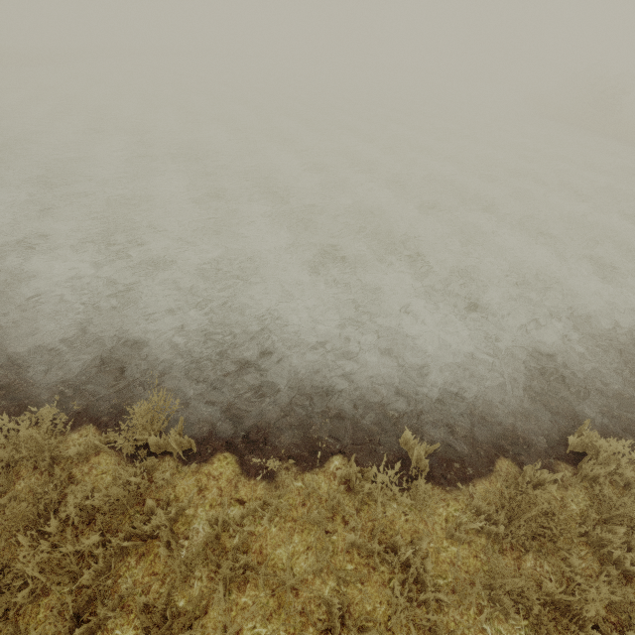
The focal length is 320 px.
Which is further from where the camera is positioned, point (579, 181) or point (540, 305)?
point (579, 181)

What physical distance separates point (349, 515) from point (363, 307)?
3953mm

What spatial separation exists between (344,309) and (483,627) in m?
4.77

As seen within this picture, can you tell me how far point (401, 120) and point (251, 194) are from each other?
19030mm

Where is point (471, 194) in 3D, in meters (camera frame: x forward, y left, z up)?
(12.21, -5.93, 4.71)

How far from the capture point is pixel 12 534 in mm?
2904

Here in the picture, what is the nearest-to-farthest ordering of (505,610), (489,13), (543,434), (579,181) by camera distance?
(505,610) < (543,434) < (579,181) < (489,13)

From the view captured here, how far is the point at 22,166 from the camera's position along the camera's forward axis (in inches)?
446

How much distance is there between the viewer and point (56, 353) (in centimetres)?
506

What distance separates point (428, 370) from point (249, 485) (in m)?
3.29

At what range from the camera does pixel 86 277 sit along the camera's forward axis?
22.0ft

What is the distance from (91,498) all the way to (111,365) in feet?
6.83

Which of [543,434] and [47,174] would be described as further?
[47,174]

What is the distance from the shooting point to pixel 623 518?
3.39 meters

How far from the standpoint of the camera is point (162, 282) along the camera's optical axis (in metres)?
6.78

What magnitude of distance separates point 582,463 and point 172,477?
507 centimetres

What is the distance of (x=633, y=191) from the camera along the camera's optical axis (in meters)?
13.5

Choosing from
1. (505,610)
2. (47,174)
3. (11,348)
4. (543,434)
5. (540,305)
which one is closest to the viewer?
(505,610)

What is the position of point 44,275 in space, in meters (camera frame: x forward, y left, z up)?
(6.64, 5.72, 0.88)

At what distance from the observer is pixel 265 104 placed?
25.9 meters
